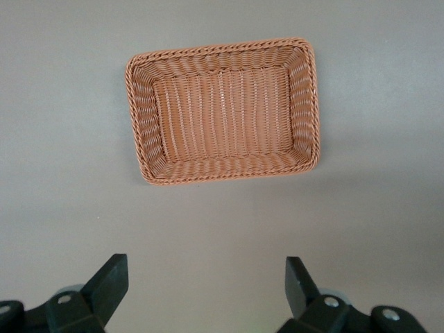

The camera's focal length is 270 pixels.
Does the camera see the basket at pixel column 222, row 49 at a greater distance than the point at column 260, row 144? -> no
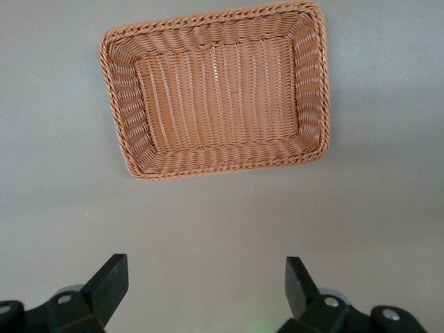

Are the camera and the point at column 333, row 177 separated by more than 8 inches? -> yes
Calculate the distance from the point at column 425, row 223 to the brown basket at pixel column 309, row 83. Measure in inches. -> ~15.2 inches
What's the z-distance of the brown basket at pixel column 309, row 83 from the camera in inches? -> ~17.5 inches
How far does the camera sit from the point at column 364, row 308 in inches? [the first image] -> ~24.8 inches
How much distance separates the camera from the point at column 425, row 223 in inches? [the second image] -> ~21.5 inches
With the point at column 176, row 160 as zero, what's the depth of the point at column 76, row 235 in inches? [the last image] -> ~3.0 inches
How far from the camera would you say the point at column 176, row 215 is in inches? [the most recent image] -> ~21.7 inches
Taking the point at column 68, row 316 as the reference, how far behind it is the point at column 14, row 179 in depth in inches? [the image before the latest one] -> ~19.4 inches
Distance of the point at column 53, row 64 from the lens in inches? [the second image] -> ~18.7 inches
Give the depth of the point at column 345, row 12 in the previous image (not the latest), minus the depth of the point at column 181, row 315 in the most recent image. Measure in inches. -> -3.8 inches
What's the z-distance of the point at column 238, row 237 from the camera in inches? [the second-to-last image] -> ~23.9 inches
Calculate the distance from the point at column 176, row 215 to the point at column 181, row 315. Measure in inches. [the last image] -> ~9.9 inches
